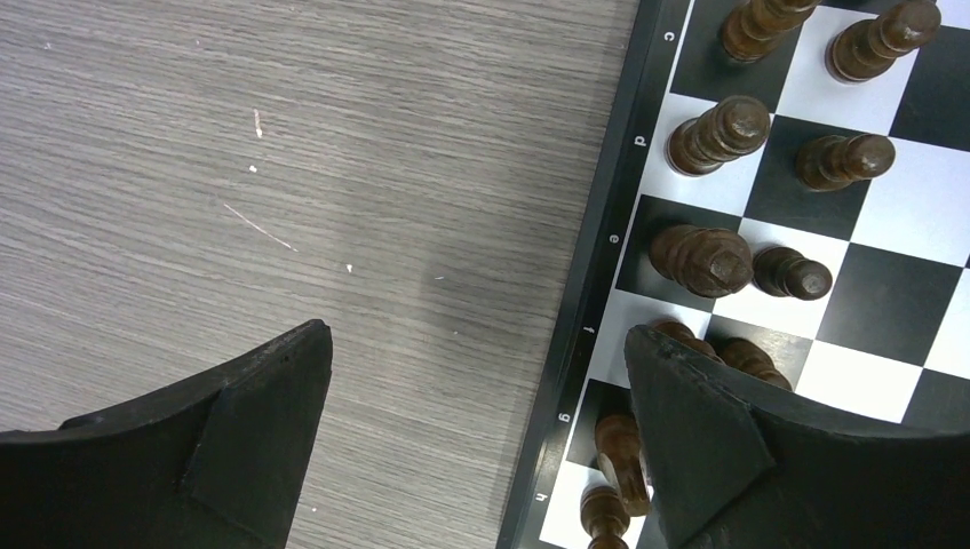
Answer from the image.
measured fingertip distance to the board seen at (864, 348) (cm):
11.9
